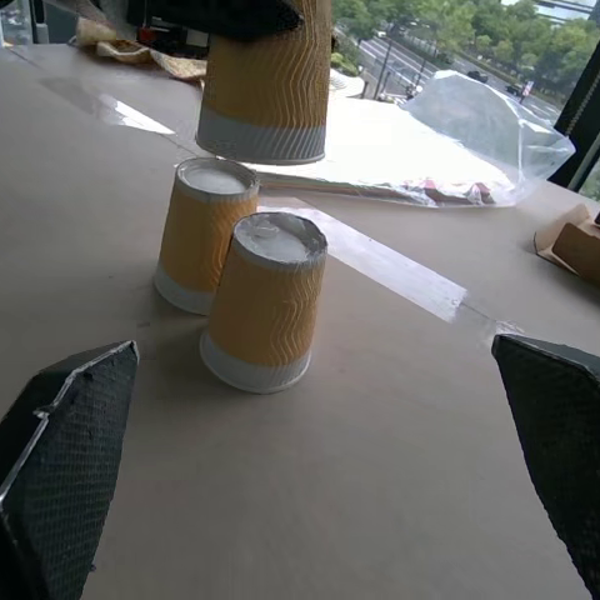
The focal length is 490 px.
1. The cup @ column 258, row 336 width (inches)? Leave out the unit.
2.1
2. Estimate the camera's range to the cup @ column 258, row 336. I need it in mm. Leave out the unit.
262
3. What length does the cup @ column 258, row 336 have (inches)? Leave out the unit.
3.9
